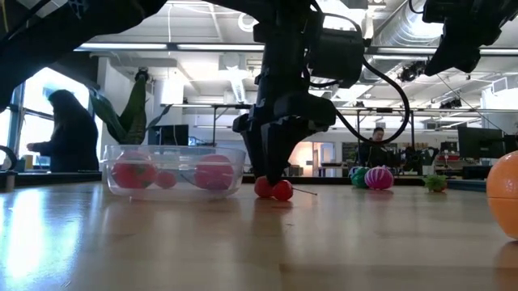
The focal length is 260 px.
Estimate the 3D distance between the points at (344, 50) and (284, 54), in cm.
7.8
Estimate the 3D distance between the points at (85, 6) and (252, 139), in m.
0.28
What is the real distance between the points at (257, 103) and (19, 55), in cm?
32.7
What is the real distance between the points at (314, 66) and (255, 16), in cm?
12.0
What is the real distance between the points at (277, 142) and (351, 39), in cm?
17.5
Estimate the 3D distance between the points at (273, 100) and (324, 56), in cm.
9.0
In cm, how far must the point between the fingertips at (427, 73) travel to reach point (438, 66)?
1.6
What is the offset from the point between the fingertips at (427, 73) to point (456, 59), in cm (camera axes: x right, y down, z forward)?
3.0, -1.5, -1.9
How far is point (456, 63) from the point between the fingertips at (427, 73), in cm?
4.0
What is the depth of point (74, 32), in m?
0.37
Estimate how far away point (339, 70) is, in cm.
35.4
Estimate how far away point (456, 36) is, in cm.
38.6
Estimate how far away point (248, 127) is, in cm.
39.4
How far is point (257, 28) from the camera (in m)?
0.36
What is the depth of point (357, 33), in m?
0.36
